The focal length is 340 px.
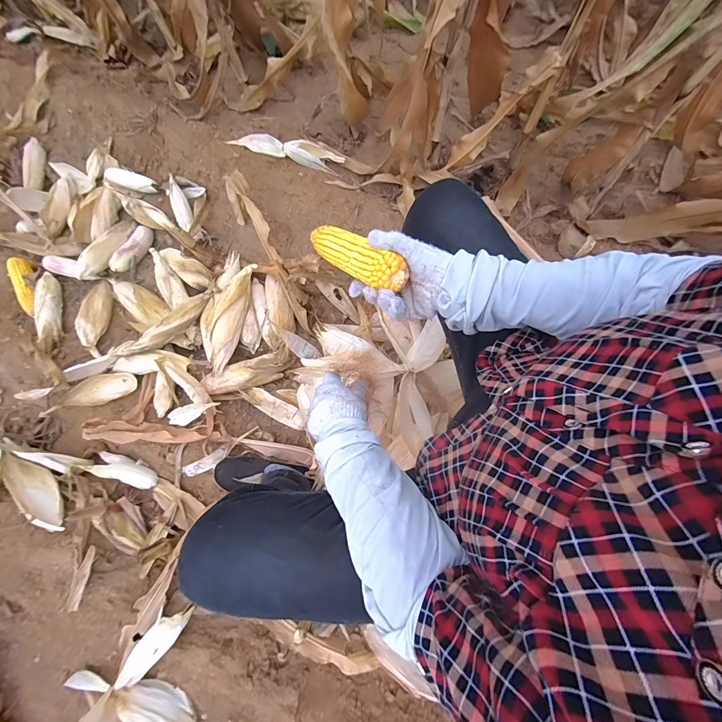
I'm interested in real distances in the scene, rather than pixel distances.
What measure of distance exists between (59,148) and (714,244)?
6.949 ft

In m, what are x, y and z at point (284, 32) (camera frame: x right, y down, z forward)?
(-0.259, -1.109, 1.132)

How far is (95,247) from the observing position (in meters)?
0.996

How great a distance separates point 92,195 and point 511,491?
1.401m

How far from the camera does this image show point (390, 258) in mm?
427

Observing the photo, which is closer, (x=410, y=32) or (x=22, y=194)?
(x=22, y=194)

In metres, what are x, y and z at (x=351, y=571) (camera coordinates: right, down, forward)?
(-0.011, 0.244, 0.389)

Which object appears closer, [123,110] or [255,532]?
[255,532]

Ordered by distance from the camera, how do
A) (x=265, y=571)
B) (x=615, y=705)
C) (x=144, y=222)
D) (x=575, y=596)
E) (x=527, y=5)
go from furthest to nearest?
(x=527, y=5) → (x=144, y=222) → (x=265, y=571) → (x=575, y=596) → (x=615, y=705)

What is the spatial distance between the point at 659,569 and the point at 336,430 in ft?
1.082

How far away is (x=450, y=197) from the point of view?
1.583 feet

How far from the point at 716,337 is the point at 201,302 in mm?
981

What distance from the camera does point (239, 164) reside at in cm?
107.0

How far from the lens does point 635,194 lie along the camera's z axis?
101.0cm

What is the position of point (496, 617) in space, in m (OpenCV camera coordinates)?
(0.098, 0.187, 0.245)

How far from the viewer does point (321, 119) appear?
3.933ft

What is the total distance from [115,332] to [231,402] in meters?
0.442

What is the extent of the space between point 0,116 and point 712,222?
7.528 ft

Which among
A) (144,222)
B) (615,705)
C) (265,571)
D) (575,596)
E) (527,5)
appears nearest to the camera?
(615,705)

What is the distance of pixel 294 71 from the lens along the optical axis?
4.114ft

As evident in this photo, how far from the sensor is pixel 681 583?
0.159 m

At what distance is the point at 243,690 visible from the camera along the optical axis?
687mm

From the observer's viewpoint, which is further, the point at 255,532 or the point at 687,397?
the point at 255,532
